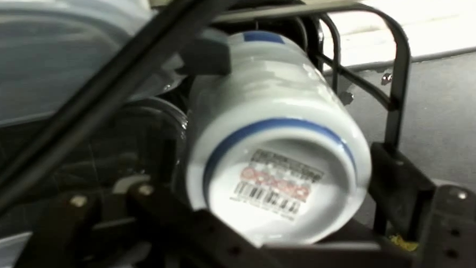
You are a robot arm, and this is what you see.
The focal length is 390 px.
Does the sticker at (278,180) measure less than 60mm from side to side?
Answer:
Yep
Depth estimate for the barcode at (256,193), please. Answer in millimeters. Just the number.
Answer:
144
